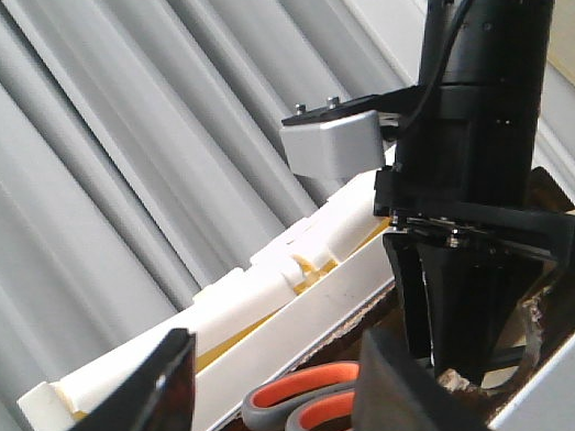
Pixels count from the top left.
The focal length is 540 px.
(1) Is the distance from the camera to the surface at x=256, y=87 smaller than the distance from the camera to the surface at x=146, y=296? True or false?
Solution: False.
(2) I'm trying to figure out how much farther back the surface at x=295, y=43 is than the surface at x=470, y=122. Any idea? Answer in meters. Round it. Leave out the unit.
Solution: 0.79
(3) Does the surface at x=438, y=307 fall at a range of less than 0.4 m from the camera? True or false?
Solution: True.
(4) How far away does the surface at x=546, y=125 sit from the point where this was shot? Answer in meters. Round it. Leave out the unit.
Solution: 1.10
(5) Straight-line distance, the surface at x=546, y=125 to the surface at x=470, y=122? Answer in meters. Round it. Leave out the unit.
Solution: 0.99
(6) What's the spatial distance between the surface at x=256, y=87 and the surface at x=438, y=307? Answer in meters. Round it. Leave out the unit.
Solution: 0.79
(7) What distance separates the surface at x=295, y=43 from the surface at x=356, y=34? Answer in meters. Round it. Leave out the unit.
Solution: 0.14
(8) depth of the surface at x=356, y=34
Answer in meters. Round it. Leave out the unit.
Solution: 1.07
